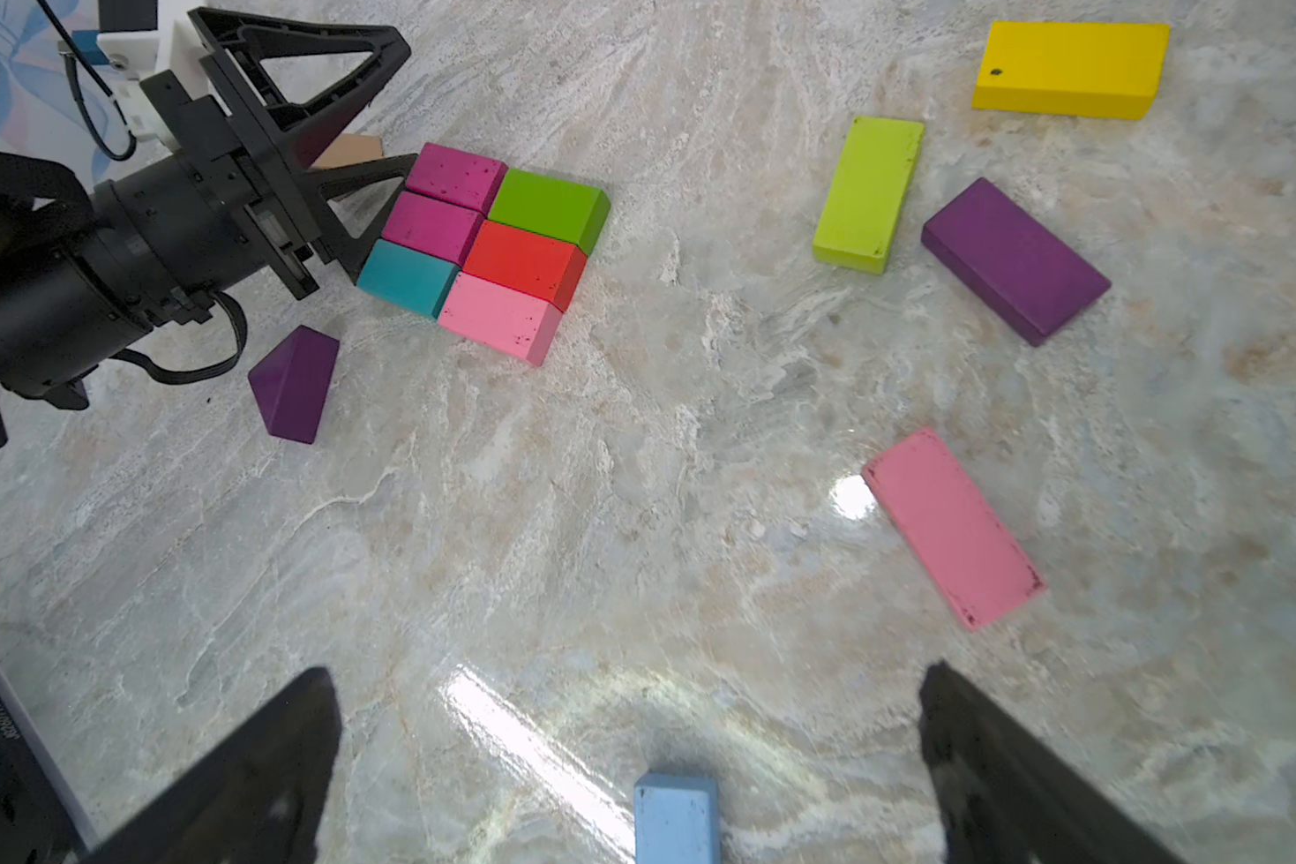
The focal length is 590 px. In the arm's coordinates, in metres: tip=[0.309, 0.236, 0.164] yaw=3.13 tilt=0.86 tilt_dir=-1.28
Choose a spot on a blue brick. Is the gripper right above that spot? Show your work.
Blue brick: pixel (675, 829)
Going straight down, the gripper lands at: (768, 635)
Gap right in the picture: about -0.033 m
Gap up in the picture: about -0.058 m
Picture right, in the arm's axes = (cos(yaw), sin(yaw)) = (cos(3.13), sin(3.13)) = (-1.000, 0.012)
Picture up, in the arm's axes = (-sin(yaw), cos(yaw)) = (-0.012, -1.000)
Move = gap right * picture right + gap up * picture up = -0.033 * (-1.000, 0.012) + (-0.058) * (-0.012, -1.000) = (0.034, 0.058) m
Target = tip + move = (0.309, 0.236) + (0.034, 0.058) = (0.343, 0.294) m
Distance to move = sqrt(0.034^2 + 0.058^2) = 0.067 m
Lined up (within 0.02 m)? 0.067 >= 0.02, so no
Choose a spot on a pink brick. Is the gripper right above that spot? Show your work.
Pink brick: pixel (955, 526)
Going straight down, the gripper lands at: (768, 635)
Gap right in the picture: about 0.070 m
Gap up in the picture: about 0.036 m
Picture right, in the arm's axes = (cos(yaw), sin(yaw)) = (cos(3.13), sin(3.13)) = (-1.000, 0.012)
Picture up, in the arm's axes = (-sin(yaw), cos(yaw)) = (-0.012, -1.000)
Move = gap right * picture right + gap up * picture up = 0.070 * (-1.000, 0.012) + 0.036 * (-0.012, -1.000) = (-0.070, -0.035) m
Target = tip + move = (0.309, 0.236) + (-0.070, -0.035) = (0.239, 0.201) m
Distance to move = sqrt((-0.070)^2 + (-0.035)^2) = 0.078 m
Lined up (within 0.02 m)? 0.078 >= 0.02, so no
